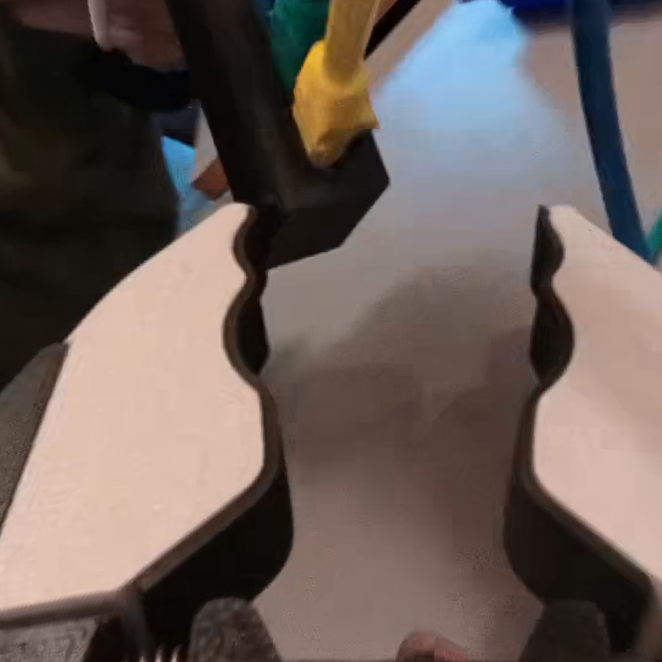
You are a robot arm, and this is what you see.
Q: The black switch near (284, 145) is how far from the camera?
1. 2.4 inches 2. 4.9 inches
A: 2
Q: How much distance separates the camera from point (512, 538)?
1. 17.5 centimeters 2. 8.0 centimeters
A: 2
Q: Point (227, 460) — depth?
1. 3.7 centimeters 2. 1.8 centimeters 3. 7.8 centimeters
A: 3
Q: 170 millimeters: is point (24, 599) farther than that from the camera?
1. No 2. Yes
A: 1
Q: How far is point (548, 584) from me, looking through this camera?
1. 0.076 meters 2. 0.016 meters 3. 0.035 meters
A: 1
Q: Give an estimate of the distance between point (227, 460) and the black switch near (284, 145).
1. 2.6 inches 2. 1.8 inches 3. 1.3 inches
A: 1
